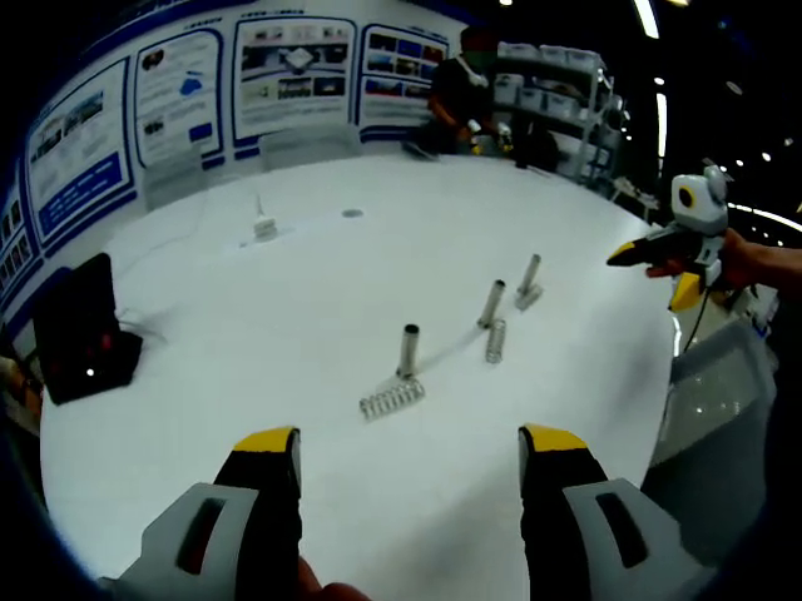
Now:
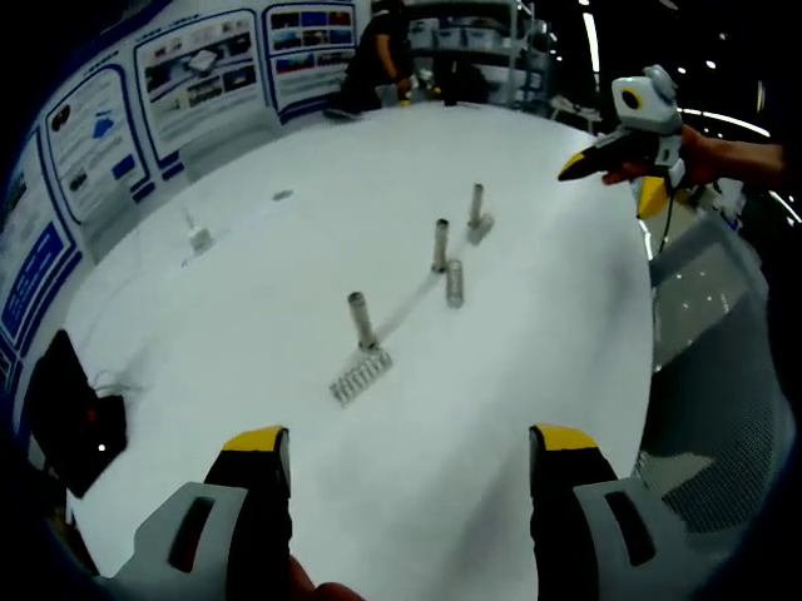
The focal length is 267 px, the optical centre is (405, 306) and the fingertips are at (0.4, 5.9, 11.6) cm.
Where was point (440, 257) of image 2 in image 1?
[488, 314]
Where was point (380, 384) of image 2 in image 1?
[409, 411]
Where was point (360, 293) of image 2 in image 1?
[416, 327]
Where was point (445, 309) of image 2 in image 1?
[482, 362]
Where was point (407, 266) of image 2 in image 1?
[457, 313]
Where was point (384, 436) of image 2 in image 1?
[399, 459]
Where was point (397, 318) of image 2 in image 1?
[438, 358]
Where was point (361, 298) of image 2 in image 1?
[416, 331]
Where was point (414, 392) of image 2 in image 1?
[437, 427]
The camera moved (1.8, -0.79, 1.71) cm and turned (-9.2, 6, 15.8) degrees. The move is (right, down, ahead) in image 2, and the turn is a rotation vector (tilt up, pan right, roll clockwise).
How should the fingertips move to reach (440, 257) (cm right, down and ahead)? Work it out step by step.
Match in image 1: (488, 314)
Lens distortion: too large to triangulate
Depth ≈ 25.4 cm
Right of the camera ≈ 3.4 cm
Down from the camera ≈ -4.8 cm
From the fingertips = (right, down, depth) - fingertips = (3.4, -4.8, 25.4) - (0.4, 5.9, 11.6) = (3.0, -10.7, 13.8) cm
If I closed now, would that point be between the fingertips? no
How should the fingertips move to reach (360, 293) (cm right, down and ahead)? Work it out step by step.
Match in image 1: (416, 327)
Lens distortion: small
Corrected for the turn = (416, 327) rotated by (9.2, -6, -15.8) degrees = (388, 285)
Disparity in x = 388 - 360 = 28 px
Pixels from centre = 388 - 405 = -17 px
Depth = (focal length × move right - pixels from centre × move ahead) / disparity = (267 × 1.8 - (-17) × 1.71) / 28 = (480.6 - (-29.07)) / 28 = 509.67 / 28 = 18.2 cm
Right of the camera = (x - centre x) × depth / focal length = (360 - 405) × 18.2 / 267 = -3.1 cm
Down from the camera = (y - centre y) × depth / focal length = (293 - 306) × 18.2 / 267 = -0.9 cm
From the fingertips = (right, down, depth) - fingertips = (-3.1, -0.9, 18.2) - (0.4, 5.9, 11.6) = (-3.5, -6.8, 6.6) cm
If I closed now, would that point be between the fingertips? no
